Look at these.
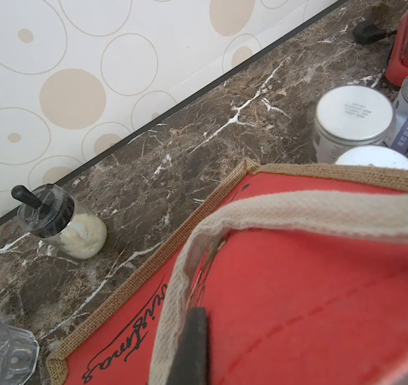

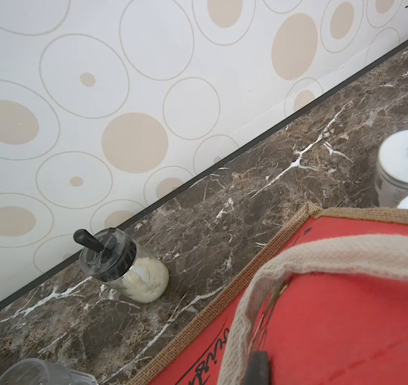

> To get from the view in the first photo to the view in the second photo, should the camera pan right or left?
left
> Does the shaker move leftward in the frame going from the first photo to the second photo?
no
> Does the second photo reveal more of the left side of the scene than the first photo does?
yes
